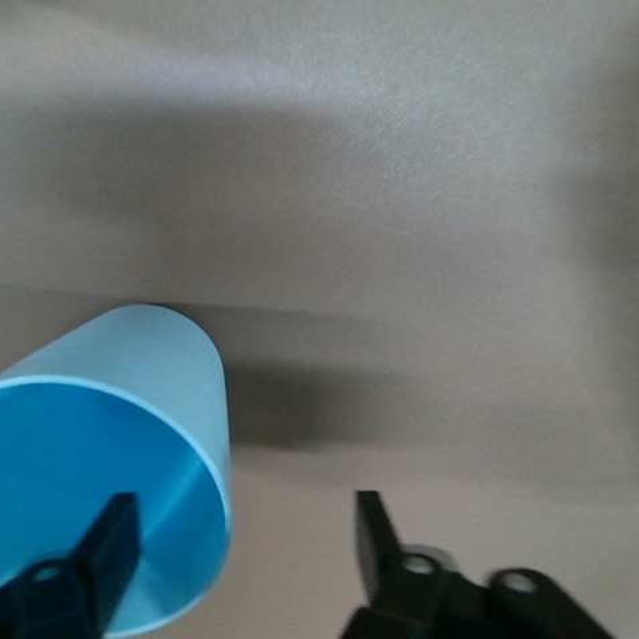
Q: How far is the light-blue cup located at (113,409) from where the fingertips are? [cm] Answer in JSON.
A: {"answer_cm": 7.7}
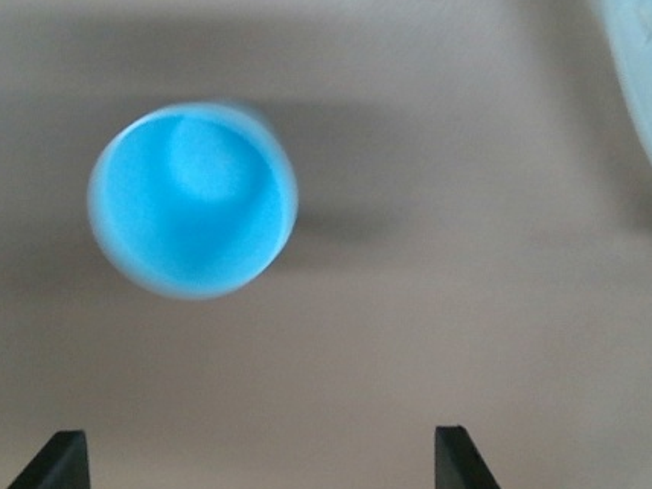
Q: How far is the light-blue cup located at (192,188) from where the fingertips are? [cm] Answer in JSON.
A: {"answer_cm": 17.3}
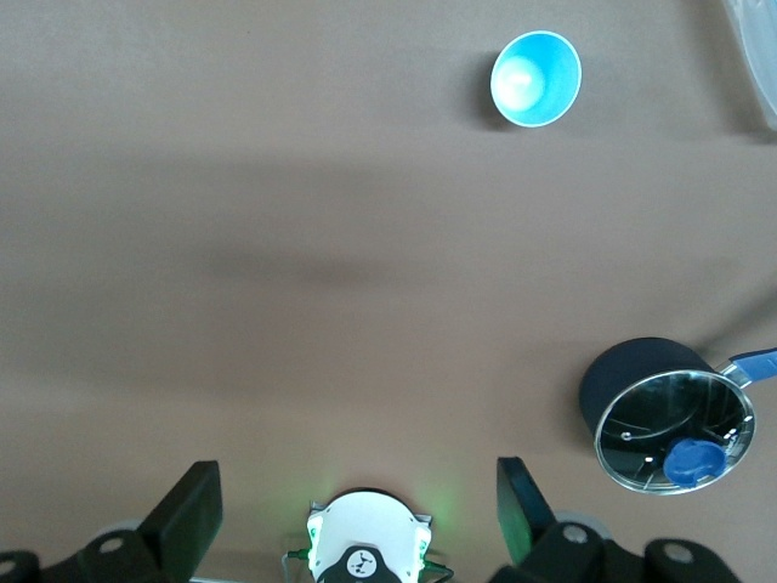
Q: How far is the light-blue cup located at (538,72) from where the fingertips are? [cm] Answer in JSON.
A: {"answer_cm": 42.9}
